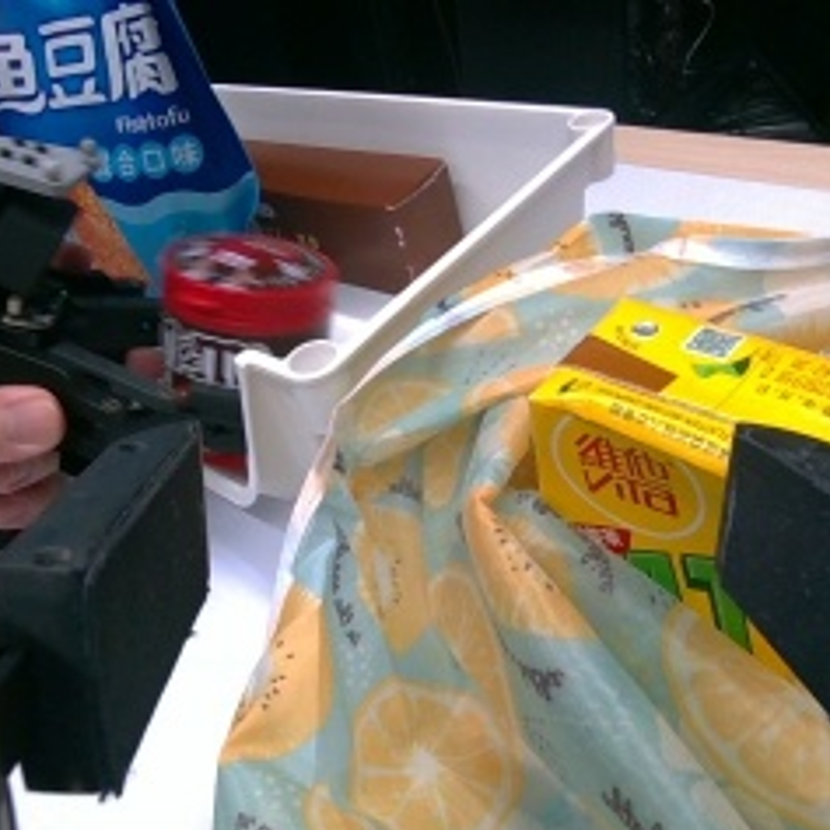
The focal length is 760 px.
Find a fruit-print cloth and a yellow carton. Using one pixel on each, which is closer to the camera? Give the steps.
Fruit-print cloth: at (495, 695), depth ≈ 17.6 cm
Yellow carton: at (639, 404), depth ≈ 14.8 cm
Compare the depths: 14.8 < 17.6
Closer to the camera: yellow carton
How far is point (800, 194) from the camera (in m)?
0.40
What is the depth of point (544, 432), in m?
0.16
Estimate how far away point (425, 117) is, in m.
0.38
